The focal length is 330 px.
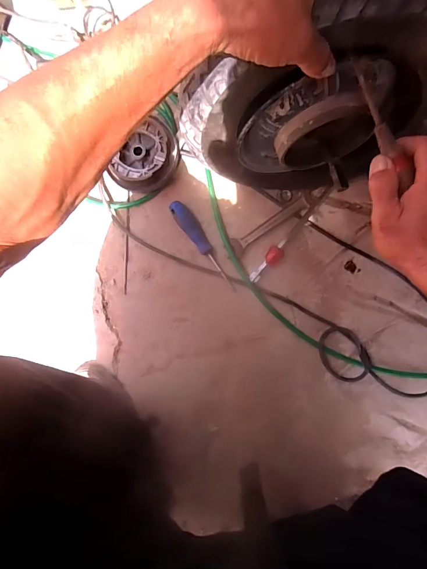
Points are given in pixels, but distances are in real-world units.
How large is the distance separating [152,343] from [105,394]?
20.2cm

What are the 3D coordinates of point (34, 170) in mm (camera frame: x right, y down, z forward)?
(-106, -68, 198)

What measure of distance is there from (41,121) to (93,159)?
43 millimetres

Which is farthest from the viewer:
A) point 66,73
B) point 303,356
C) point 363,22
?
point 303,356

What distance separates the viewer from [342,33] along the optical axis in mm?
262

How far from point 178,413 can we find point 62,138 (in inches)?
20.99

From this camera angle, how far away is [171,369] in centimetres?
61.2

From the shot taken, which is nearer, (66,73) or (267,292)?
(66,73)

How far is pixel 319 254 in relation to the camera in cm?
57.8

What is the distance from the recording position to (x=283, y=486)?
24.01 inches

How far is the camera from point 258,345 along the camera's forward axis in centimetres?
59.3

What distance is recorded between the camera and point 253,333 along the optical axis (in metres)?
0.591

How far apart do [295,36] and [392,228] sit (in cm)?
17.9

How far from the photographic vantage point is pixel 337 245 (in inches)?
22.60

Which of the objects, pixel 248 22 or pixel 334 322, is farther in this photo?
pixel 334 322

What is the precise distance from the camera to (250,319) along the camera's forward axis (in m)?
0.587

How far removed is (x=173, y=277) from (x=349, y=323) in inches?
12.49

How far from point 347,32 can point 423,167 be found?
0.130 meters

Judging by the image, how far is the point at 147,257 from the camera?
59.4cm

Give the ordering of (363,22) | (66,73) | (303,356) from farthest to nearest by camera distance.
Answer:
(303,356) > (363,22) > (66,73)

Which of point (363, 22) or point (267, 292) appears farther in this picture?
point (267, 292)

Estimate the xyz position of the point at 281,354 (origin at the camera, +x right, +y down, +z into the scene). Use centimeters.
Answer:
(12.0, 12.2, 58.3)

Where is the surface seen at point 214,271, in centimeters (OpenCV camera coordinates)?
(0.2, -2.2, 58.3)
